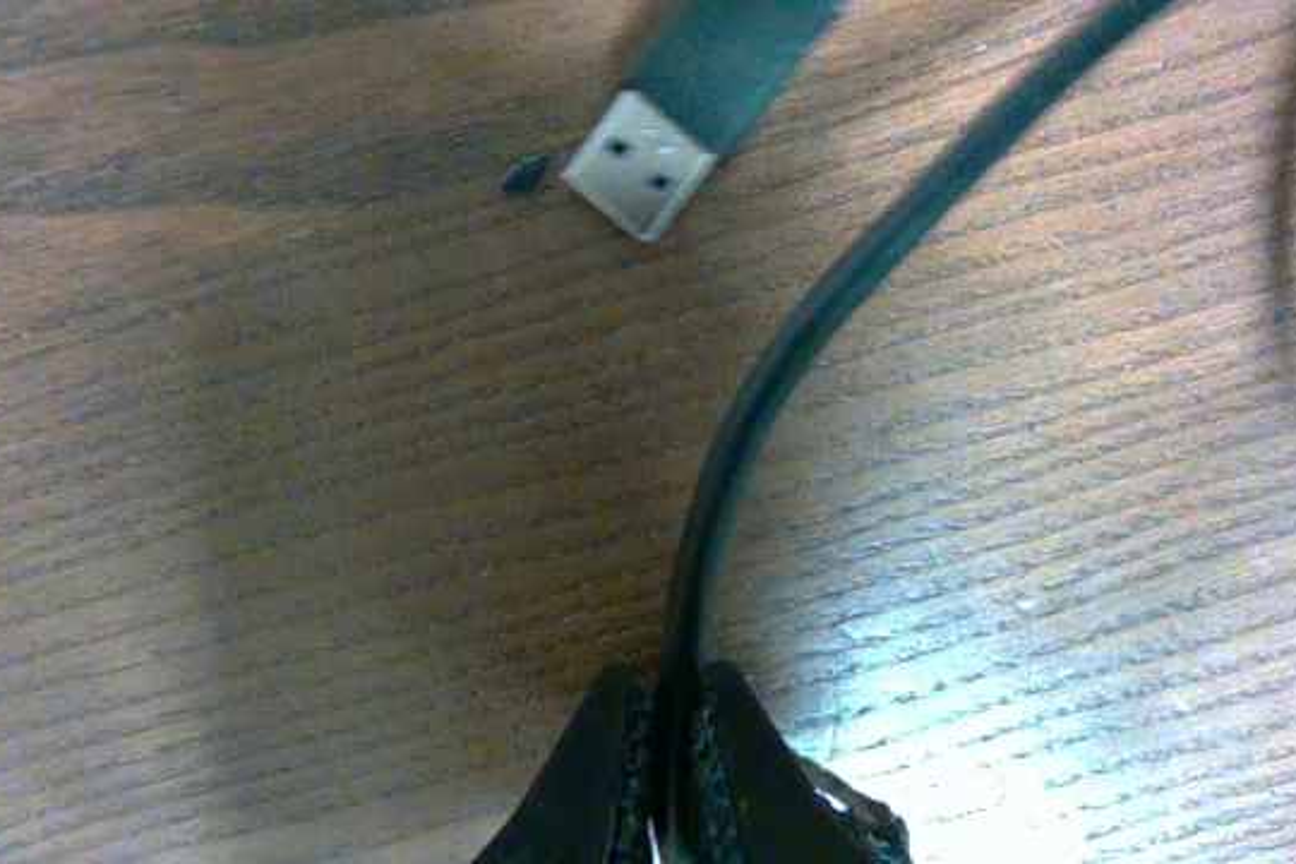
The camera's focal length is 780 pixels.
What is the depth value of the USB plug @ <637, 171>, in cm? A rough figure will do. 9 cm
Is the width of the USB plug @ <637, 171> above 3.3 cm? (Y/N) N
